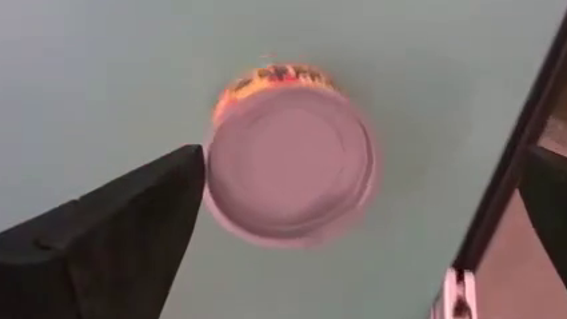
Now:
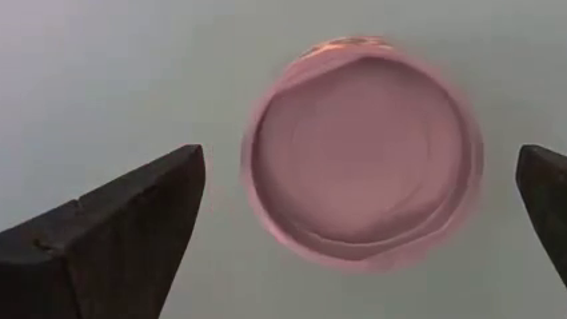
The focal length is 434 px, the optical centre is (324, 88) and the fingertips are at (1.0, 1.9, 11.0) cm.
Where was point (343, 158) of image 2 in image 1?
[276, 164]
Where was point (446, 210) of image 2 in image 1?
[357, 192]
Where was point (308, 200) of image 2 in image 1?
[252, 197]
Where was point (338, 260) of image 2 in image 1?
[277, 241]
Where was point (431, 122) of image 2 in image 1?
[343, 131]
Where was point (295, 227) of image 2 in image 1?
[242, 218]
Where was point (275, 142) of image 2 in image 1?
[222, 158]
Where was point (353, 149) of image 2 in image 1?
[284, 157]
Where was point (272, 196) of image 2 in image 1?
[223, 197]
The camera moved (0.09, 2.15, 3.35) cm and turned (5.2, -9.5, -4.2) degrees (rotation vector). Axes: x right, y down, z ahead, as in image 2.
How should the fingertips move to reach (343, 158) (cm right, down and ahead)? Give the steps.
Match in image 1: (276, 164)
Lens distortion: small
With the camera's turn undone = (276, 164) rotated by (-5.2, 9.5, 4.2) degrees = (341, 204)
Disparity in y = 204 - 158 = 46 px
Pixels from centre = 204 - 88 = 116 px
Depth = (focal length * move down - pixels from centre * move ahead) / disparity = (434 * 2.15 - 116 * 3.35) / 46 = (933.1 - 388.6) / 46 = 544.5 / 46 = 11.8 cm
Right of the camera = (x - centre x) * depth / focal length = (343 - 324) * 11.8 / 434 = 0.5 cm
Down from the camera = (y - centre y) * depth / focal length = (158 - 88) * 11.8 / 434 = 1.9 cm
From the fingertips = (right, down, depth) - fingertips = (0.5, 1.9, 11.8) - (1.0, 1.9, 11.0) = (-0.5, 0.0, 0.8) cm
Between the fingers? maybe
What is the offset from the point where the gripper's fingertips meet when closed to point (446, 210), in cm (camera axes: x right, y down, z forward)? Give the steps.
Match in image 1: (357, 192)
Lens distortion: small
With the camera's turn undone = (357, 192) rotated by (-5.2, 9.5, 4.2) degrees = (423, 243)
Disparity in y = 243 - 210 = 33 px
Pixels from centre = 243 - 88 = 155 px
Depth = (focal length * move down - pixels from centre * move ahead) / disparity = (434 * 2.15 - 155 * 3.35) / 33 = (933.1 - 519.25) / 33 = 413.85 / 33 = 12.5 cm
Right of the camera = (x - centre x) * depth / focal length = (446 - 324) * 12.5 / 434 = 3.5 cm
Down from the camera = (y - centre y) * depth / focal length = (210 - 88) * 12.5 / 434 = 3.5 cm
From the fingertips = (right, down, depth) - fingertips = (3.5, 3.5, 12.5) - (1.0, 1.9, 11.0) = (2.5, 1.6, 1.5) cm
Between the fingers? no
